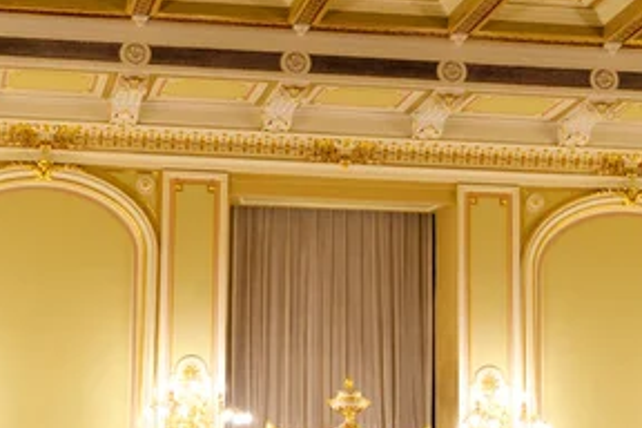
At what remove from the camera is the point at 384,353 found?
19846mm

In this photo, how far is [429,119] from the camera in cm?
1764

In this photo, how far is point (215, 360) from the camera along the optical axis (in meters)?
17.9

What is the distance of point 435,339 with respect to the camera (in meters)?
19.5

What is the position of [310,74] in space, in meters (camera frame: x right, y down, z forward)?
(-0.08, -1.11, 16.11)

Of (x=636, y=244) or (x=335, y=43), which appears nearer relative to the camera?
(x=335, y=43)

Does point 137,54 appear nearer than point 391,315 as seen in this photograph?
Yes

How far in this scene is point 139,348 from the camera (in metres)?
17.9

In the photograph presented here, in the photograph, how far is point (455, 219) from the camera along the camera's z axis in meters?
18.6

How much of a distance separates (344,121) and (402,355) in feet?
9.78

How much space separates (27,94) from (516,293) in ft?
15.8

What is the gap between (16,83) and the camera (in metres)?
17.2

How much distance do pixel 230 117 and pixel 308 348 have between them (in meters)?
2.98

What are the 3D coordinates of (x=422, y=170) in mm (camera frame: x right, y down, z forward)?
(931, -399, 18529)

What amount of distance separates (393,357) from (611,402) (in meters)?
2.35

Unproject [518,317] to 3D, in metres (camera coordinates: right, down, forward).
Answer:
(1.81, 0.95, 18.58)

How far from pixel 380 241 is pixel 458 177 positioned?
62.8 inches

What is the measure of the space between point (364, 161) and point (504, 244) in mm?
1543

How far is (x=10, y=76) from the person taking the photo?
1688 centimetres

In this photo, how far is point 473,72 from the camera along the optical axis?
16.4 meters

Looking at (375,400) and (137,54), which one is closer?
(137,54)
